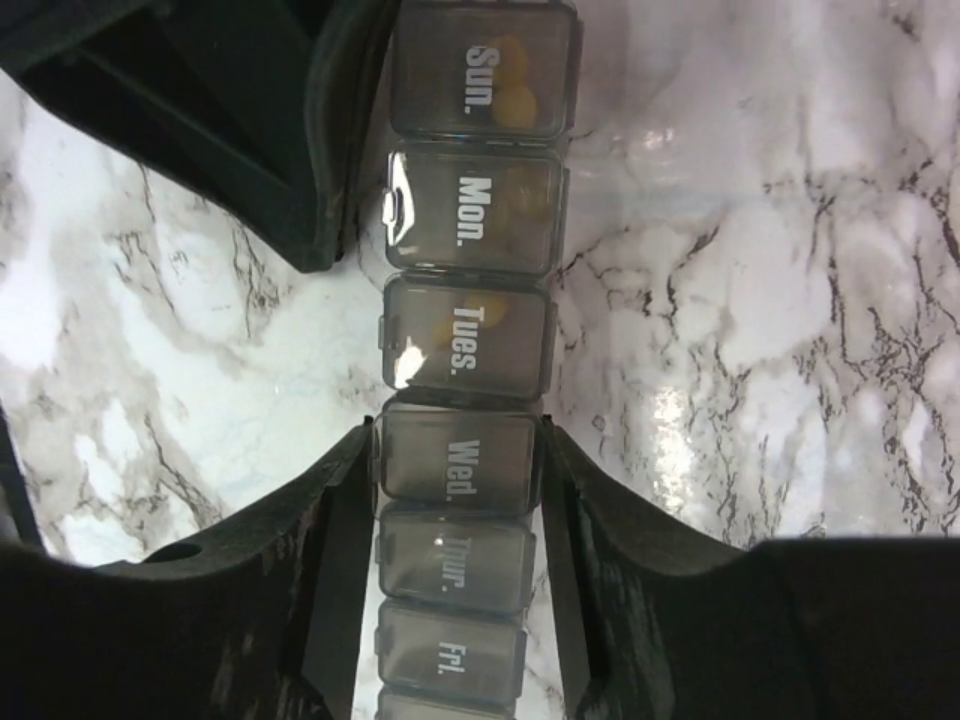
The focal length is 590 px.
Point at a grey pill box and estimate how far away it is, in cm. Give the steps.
Location: (488, 71)
Edges: (394, 65), (578, 73)
Size in pixels = √((578 - 394)² + (73 - 65)²) = 184 px
True size ≈ 3.9 cm
Distance from the camera = focal length × true size / size in pixels = 590 × 3.9 / 184 = 12.5 cm
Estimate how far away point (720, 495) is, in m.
0.172
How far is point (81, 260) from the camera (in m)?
0.191
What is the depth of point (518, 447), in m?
0.135
